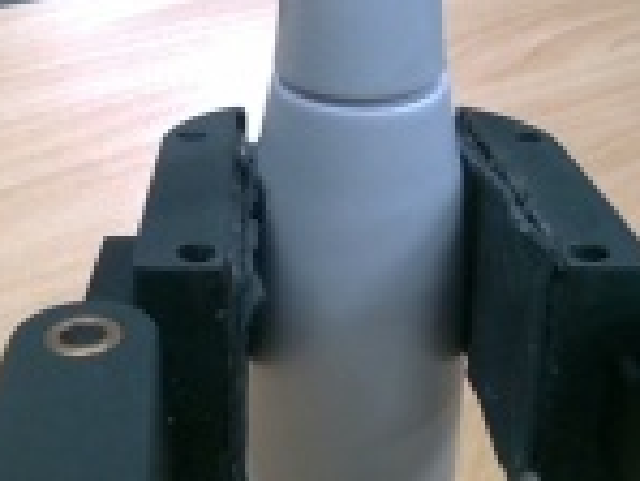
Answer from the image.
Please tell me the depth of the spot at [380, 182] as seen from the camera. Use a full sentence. The spot at [380, 182] sits 90 millimetres from the camera.
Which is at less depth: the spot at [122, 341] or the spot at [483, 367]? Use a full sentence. Of the spot at [122, 341] and the spot at [483, 367], the shallower in depth is the spot at [122, 341].
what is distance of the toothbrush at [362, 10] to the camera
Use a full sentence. The image puts the toothbrush at [362, 10] at a depth of 87 millimetres.
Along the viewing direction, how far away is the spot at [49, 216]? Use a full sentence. From the viewpoint of this photo, the spot at [49, 216] is 294 millimetres away.
